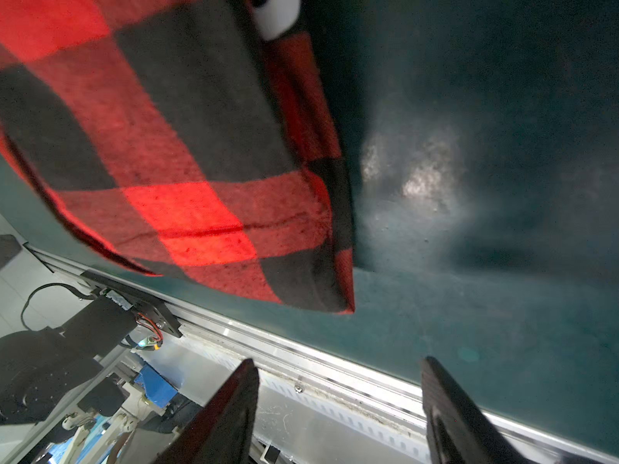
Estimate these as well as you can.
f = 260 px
Operator: Which of the spot at 419,150 and the spot at 554,81 is the camera farther from?
Robot: the spot at 419,150
Operator: From this vantage point, how far off is the spot at 565,205?
Robot: roughly 7.3 centimetres
Operator: camera to the spot at 397,246 distance pls
Robot: roughly 11.4 centimetres
Operator: Of the spot at 579,289 and the spot at 591,61, which has the smaller depth?
Robot: the spot at 591,61
Operator: What distance is the spot at 618,182 from the camera at?
Robot: roughly 6.3 centimetres
Operator: What is the true 3D distance from the spot at 579,289 to the spot at 554,81?
Robot: roughly 6.9 centimetres
Operator: Please determine how far apart the spot at 419,150 and the spot at 565,205 are.
Robot: roughly 4.6 centimetres
Operator: I'd like to know the distance between the spot at 397,246 and the spot at 618,182.
Robot: roughly 7.0 centimetres
